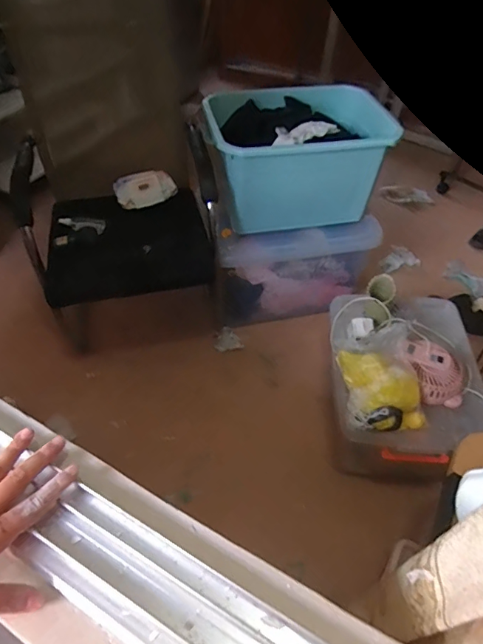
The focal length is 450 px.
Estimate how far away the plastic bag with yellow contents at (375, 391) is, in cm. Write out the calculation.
Edge pixels: (338, 352), (423, 425)
Actual size ≈ 27.1 cm
Size in the image = √((423 − 338)² + (425 − 352)²) = 112 px
Depth = focal length × actual size ÷ size in the image = 450 × 27.1 ÷ 112 = 108.9 cm
